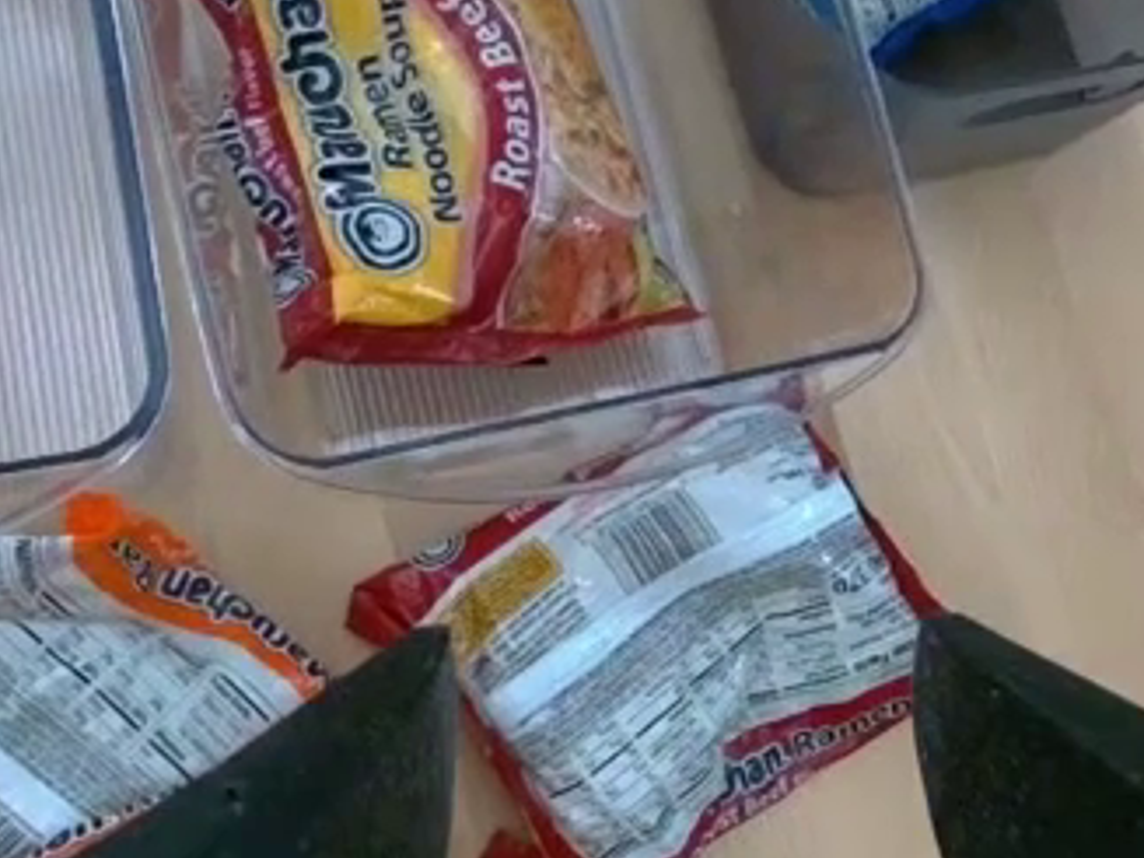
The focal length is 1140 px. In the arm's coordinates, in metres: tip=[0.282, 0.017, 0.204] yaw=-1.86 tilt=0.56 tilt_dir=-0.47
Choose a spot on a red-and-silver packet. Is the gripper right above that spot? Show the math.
Red-and-silver packet: pixel (680, 653)
Where the gripper would land: (533, 699)
Offset right in the image ≈ 0.039 m
Offset up in the image ≈ 0.013 m
Image right, in the arm's axes = (cos(yaw), sin(yaw)) = (cos(-1.86), sin(-1.86)) = (-0.285, -0.958)
Image up, in the arm's axes = (-sin(yaw), cos(yaw)) = (0.958, -0.285)
Move = offset right · image right + offset up · image up = 0.039 · (-0.285, -0.958) + 0.013 · (0.958, -0.285) = (0.001, -0.041) m
Target = tip + move = (0.282, 0.017) + (0.001, -0.041) = (0.283, -0.024) m
Distance to move = √(0.001² + (-0.041)²) = 0.041 m
Lined up (within 0.02 m)? 0.041 ≥ 0.02, so no
